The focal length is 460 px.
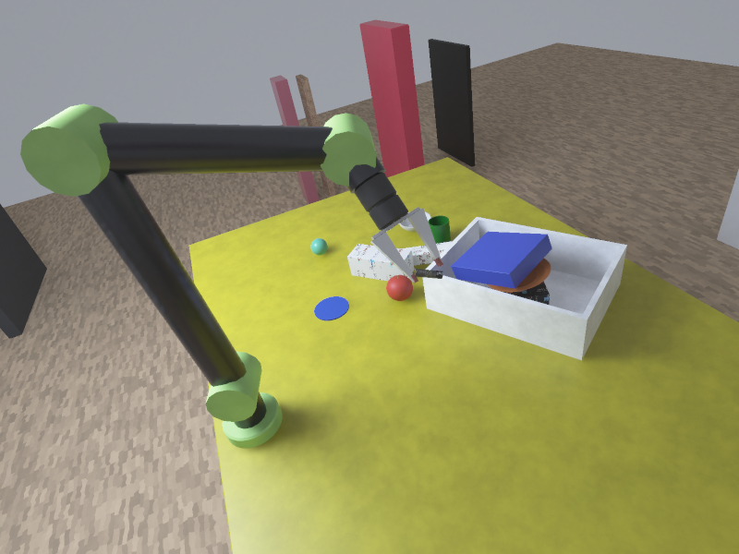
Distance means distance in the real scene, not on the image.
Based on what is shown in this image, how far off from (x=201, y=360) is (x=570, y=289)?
2.990 feet

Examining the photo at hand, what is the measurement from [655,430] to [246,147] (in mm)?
883

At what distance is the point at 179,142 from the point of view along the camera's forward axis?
67.2cm

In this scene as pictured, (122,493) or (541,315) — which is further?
(122,493)

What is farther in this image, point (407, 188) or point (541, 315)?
point (407, 188)

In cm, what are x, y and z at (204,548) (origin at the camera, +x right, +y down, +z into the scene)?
(-56.0, 92.3, 155.7)

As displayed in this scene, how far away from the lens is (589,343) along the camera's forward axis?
1041 millimetres

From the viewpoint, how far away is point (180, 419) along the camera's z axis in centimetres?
203.8

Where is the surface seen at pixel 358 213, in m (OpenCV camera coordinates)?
(-0.040, -0.241, 1.745)

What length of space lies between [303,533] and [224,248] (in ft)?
3.737

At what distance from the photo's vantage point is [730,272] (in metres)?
2.168

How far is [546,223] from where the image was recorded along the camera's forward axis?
1466mm

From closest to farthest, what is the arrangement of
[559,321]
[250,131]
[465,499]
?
1. [250,131]
2. [465,499]
3. [559,321]

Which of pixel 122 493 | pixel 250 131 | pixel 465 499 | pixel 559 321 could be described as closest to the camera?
pixel 250 131

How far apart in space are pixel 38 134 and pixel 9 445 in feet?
7.088

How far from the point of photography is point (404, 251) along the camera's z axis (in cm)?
135.1

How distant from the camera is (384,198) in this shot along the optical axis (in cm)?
79.3

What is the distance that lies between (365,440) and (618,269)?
0.719 metres

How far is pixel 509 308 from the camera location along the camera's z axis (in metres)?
1.056

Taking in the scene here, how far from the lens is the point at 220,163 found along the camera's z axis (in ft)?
2.326

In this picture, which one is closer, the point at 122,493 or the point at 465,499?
the point at 465,499

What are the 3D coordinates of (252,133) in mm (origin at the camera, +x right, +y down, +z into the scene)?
(-183, -225, 720)

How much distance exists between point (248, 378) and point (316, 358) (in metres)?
0.259
